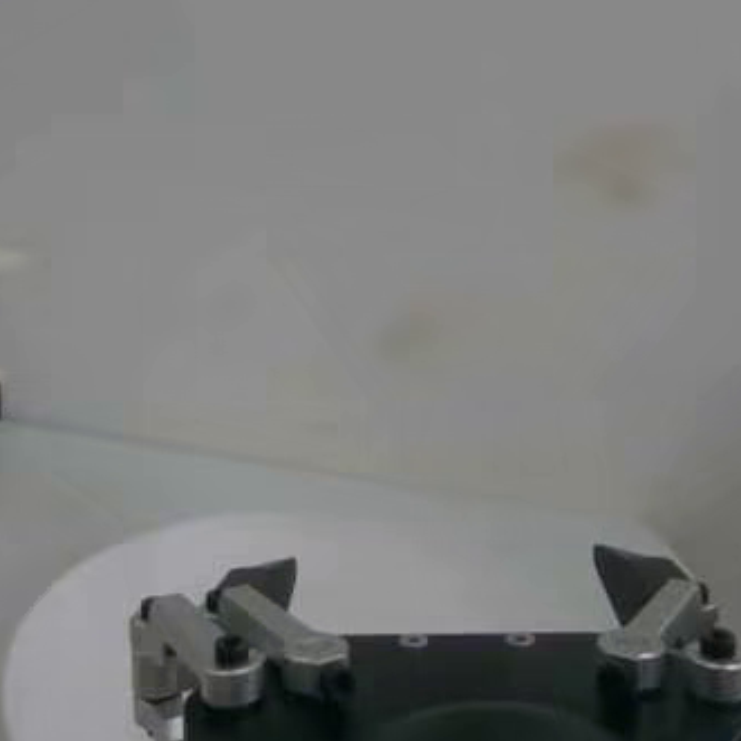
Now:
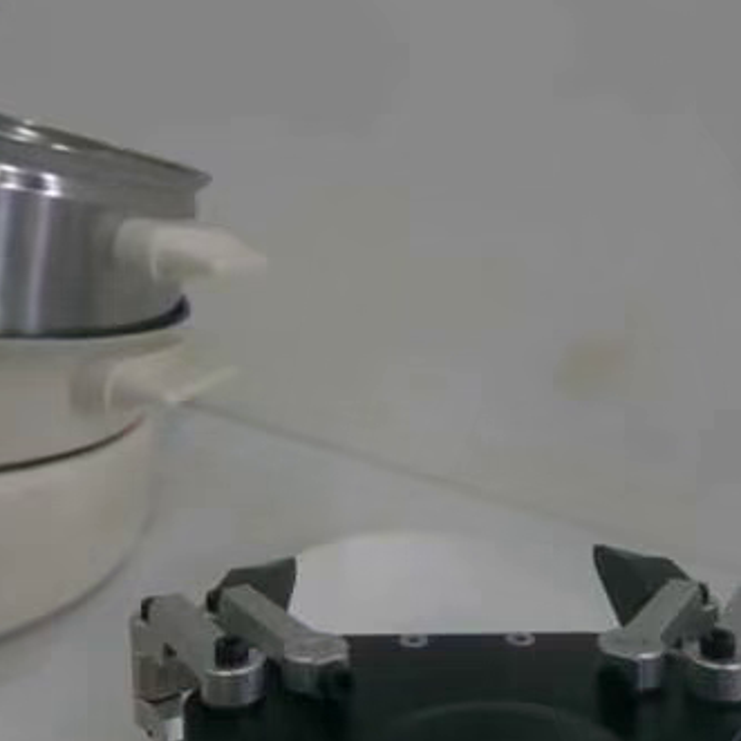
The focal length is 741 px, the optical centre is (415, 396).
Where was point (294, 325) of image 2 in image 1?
[114, 325]
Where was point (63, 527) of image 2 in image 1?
out of view
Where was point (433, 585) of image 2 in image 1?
[255, 559]
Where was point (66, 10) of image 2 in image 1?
out of view
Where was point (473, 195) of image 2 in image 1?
[276, 179]
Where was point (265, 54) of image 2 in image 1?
[46, 53]
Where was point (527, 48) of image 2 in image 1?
[308, 30]
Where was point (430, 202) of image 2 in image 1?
[235, 189]
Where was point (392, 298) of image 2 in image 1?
[210, 288]
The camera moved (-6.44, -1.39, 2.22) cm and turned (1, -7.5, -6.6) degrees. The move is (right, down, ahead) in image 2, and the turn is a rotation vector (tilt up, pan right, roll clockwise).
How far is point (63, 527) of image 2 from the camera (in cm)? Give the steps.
Match in image 1: out of view, so can't triangulate
Depth: about 34.2 cm
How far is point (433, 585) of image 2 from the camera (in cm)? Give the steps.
Match in image 1: (255, 559)
Lens distortion: small
Without the rotation = (255, 559) rotated by (-1, 7.5, 6.6) degrees = (336, 555)
Shift in x = 336 - 433 = -97 px
Pixels from centre = 336 - 415 = -79 px
Depth = (focal length * move right - pixels from centre * move ahead) / shift = (741 * (-6.44) - (-79) * 2.22) / (-97) = (-4772.04 - (-175.38)) / (-97) = -4596.66 / (-97) = 47.4 cm
